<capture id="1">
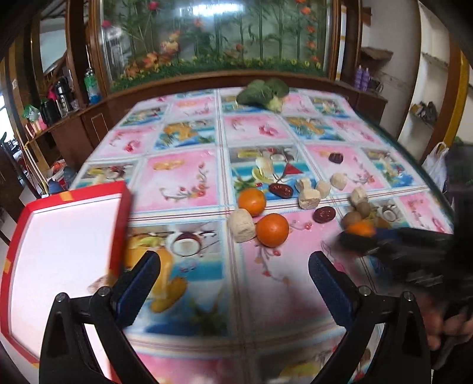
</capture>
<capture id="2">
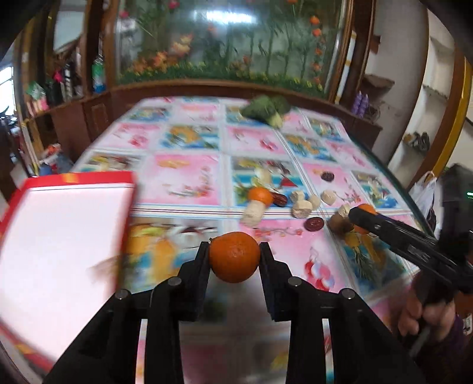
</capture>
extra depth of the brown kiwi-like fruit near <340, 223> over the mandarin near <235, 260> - 0.128 m
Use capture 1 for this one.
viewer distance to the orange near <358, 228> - 0.162 m
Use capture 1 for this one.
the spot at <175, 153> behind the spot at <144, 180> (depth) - 0.047 m
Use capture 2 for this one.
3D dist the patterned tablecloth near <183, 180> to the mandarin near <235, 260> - 0.198 m
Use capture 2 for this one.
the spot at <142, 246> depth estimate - 0.184 m
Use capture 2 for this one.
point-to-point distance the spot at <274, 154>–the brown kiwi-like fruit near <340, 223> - 0.198 m
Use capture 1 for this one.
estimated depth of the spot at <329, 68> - 1.039 m
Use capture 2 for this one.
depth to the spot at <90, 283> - 0.129 m
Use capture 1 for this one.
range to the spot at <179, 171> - 0.271 m
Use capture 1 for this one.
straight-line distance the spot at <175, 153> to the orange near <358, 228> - 0.302 m
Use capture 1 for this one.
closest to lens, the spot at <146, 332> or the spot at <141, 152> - the spot at <146, 332>
